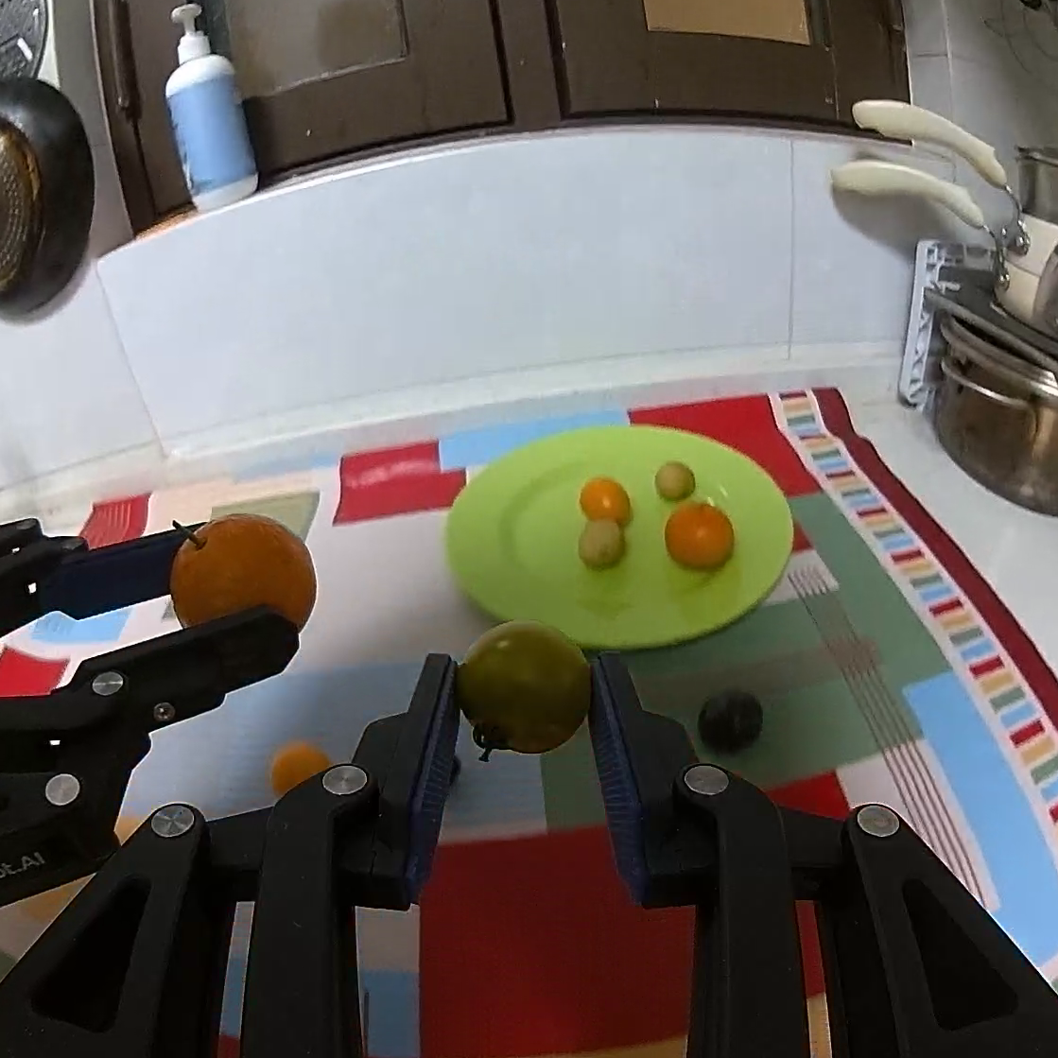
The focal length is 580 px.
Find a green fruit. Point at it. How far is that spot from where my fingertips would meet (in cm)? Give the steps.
Where the fingertips would meet: at (528, 673), depth ≈ 12.9 cm
Green fruit: at (525, 686), depth ≈ 10.4 cm
Ahead = object depth - fingertip depth = 10.4 - 12.9 = -2.5 cm
Right of the fingertips ≈ -0.1 cm
Down from the fingertips ≈ -0.5 cm
Distance = √(ahead² + right² + down²) = √((-2.5)² + (-0.1)² + (-0.5)²) = 2.6 cm
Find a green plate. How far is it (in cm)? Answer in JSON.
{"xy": [515, 545], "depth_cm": 37.1}
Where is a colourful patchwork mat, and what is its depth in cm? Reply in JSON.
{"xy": [979, 715], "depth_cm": 21.6}
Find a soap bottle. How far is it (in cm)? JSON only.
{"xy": [210, 119], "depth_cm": 32.2}
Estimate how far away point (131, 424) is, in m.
0.46
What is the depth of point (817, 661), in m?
0.27
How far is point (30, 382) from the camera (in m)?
0.42
